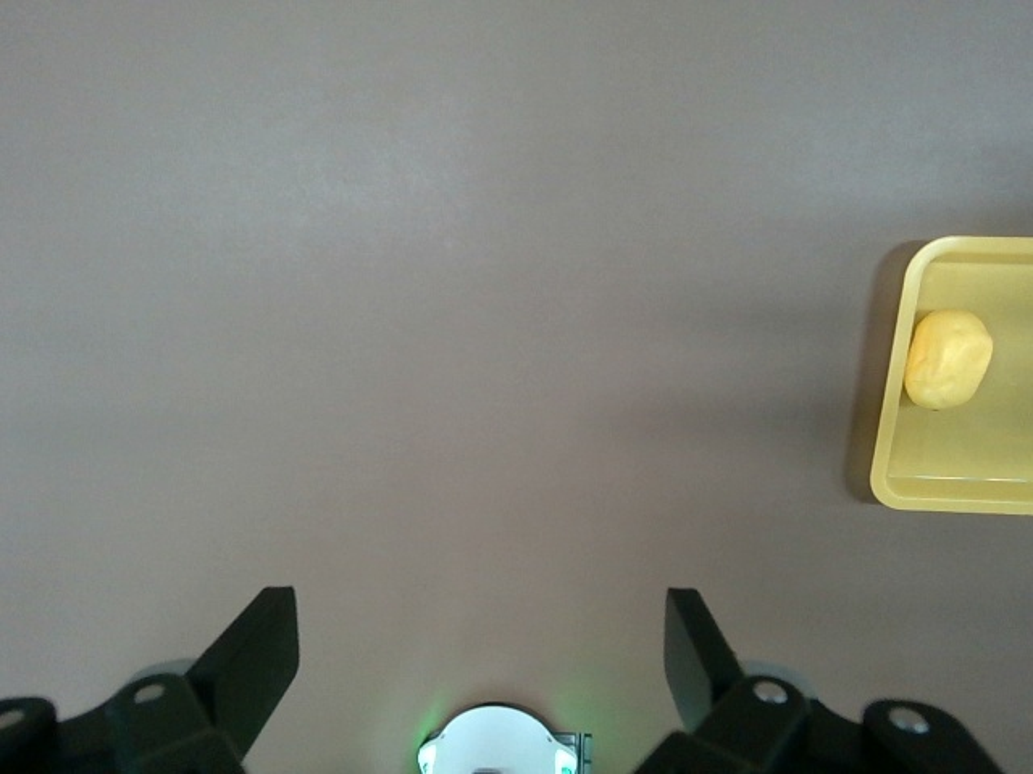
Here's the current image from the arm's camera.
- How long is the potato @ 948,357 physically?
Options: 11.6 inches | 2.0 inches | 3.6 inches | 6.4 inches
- 3.6 inches
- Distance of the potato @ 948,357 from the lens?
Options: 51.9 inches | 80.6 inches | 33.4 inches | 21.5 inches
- 21.5 inches
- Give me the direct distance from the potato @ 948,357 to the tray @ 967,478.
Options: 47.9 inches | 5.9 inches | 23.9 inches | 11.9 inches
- 5.9 inches
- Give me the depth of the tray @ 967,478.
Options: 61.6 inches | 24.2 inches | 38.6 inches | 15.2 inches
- 24.2 inches
